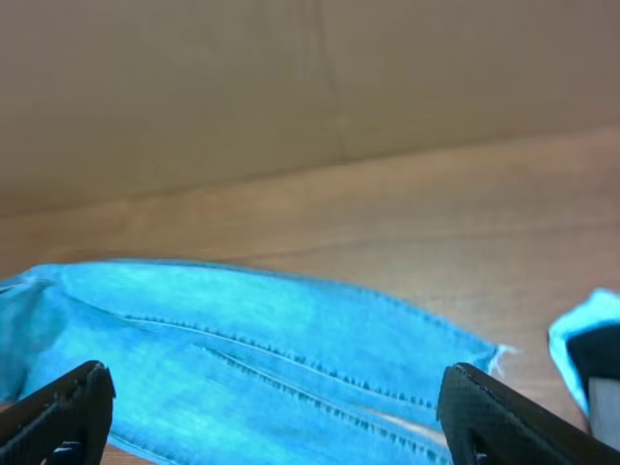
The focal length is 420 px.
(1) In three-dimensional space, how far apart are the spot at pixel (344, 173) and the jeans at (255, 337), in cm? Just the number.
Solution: 31.4
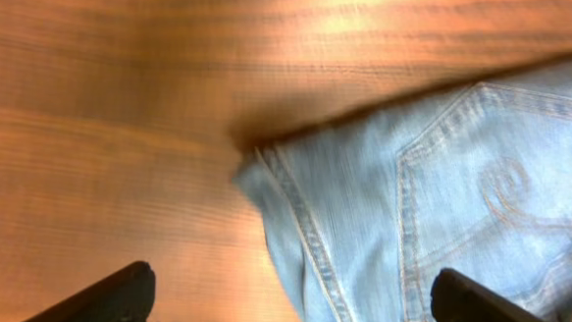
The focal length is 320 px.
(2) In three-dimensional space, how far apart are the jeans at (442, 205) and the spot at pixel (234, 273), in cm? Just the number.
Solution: 16.1
